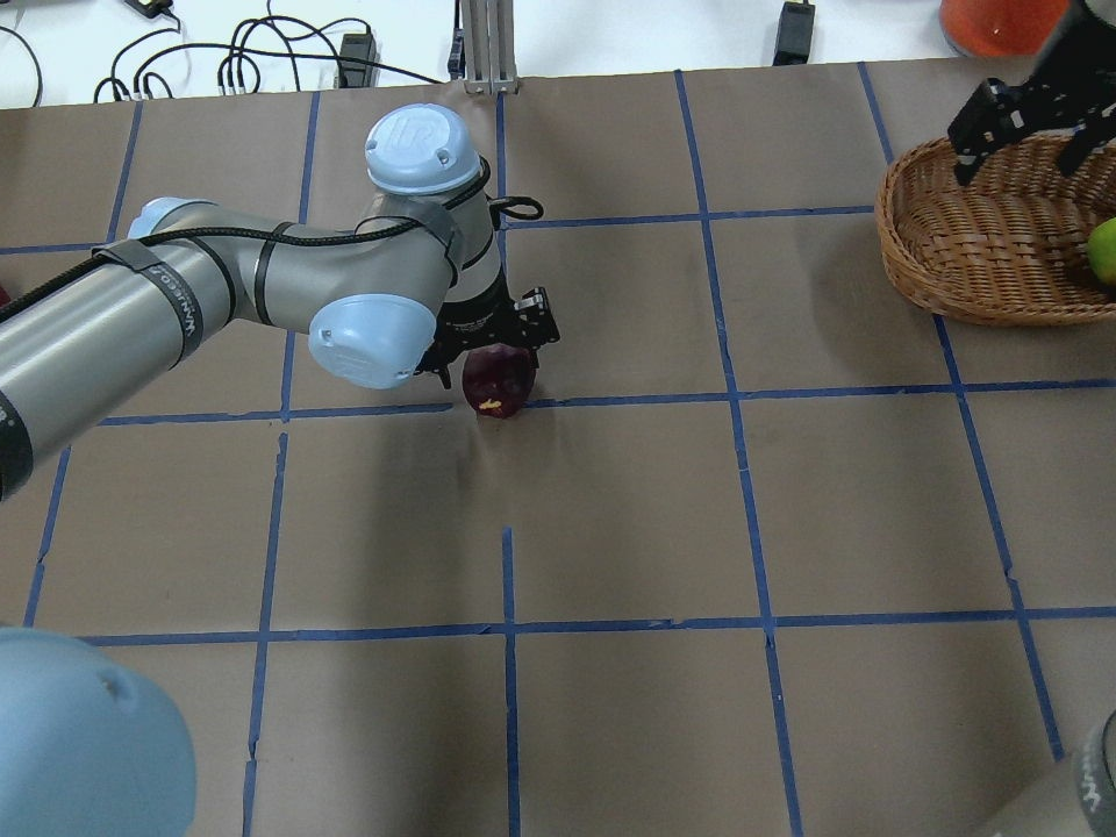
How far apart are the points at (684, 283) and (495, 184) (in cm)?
26.3
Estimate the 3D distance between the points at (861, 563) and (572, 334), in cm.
37.9
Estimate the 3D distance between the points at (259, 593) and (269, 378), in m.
0.24
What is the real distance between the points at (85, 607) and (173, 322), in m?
0.47
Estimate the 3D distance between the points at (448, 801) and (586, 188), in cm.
69.7
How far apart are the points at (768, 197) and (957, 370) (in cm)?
29.3
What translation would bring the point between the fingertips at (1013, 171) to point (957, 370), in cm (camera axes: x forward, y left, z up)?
14.2, -3.2, -17.0
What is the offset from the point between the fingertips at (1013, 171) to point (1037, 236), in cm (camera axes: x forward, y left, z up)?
18.2, -14.5, -1.8
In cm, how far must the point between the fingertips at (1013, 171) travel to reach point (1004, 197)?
25.6
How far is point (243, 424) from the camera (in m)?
0.90
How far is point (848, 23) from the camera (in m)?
1.20
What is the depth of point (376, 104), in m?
1.08
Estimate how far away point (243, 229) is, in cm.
55.2
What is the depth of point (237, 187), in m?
1.04
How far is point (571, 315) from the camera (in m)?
0.93
